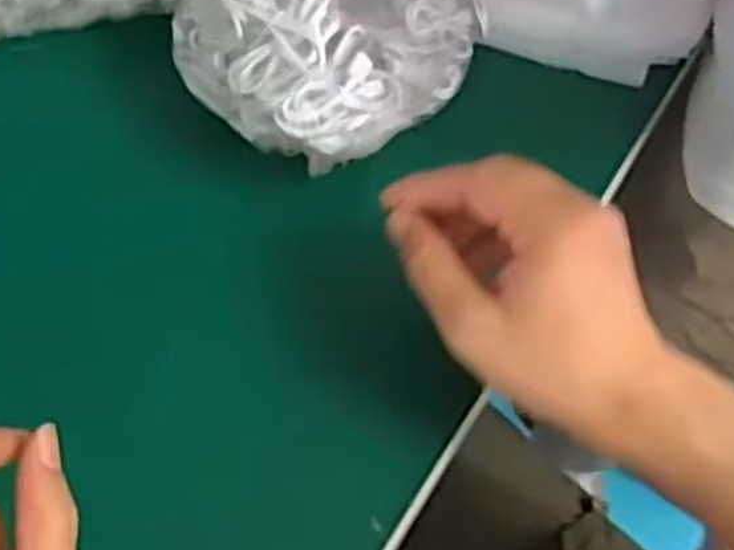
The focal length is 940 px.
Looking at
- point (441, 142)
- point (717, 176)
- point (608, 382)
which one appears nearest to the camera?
point (608, 382)

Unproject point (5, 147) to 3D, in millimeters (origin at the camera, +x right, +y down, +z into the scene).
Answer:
(-256, -89, 636)

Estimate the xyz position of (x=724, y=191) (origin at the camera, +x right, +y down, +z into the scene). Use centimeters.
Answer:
(18.9, -4.8, 54.9)

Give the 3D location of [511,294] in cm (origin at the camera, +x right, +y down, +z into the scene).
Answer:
(5.7, 0.7, 40.5)

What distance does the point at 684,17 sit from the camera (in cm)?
62.5

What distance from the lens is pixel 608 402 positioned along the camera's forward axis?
40.9 centimetres

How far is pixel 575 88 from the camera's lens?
0.61m

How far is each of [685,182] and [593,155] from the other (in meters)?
0.05

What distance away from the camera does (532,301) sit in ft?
1.32

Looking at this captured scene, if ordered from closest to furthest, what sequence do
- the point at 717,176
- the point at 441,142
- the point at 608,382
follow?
the point at 608,382 < the point at 717,176 < the point at 441,142

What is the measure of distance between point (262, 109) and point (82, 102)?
0.21 meters

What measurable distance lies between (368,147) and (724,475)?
0.766 ft

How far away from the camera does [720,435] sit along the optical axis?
407 mm

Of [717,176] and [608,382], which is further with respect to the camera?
[717,176]

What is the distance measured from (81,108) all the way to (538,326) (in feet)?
1.26

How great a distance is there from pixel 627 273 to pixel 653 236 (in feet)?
0.67

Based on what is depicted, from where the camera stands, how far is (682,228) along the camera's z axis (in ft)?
1.94

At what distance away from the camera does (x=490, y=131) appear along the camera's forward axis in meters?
0.60

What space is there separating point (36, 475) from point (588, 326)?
0.741ft

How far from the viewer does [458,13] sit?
0.58m

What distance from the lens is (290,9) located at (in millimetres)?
487

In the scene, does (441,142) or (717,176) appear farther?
(441,142)

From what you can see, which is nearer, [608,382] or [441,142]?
[608,382]
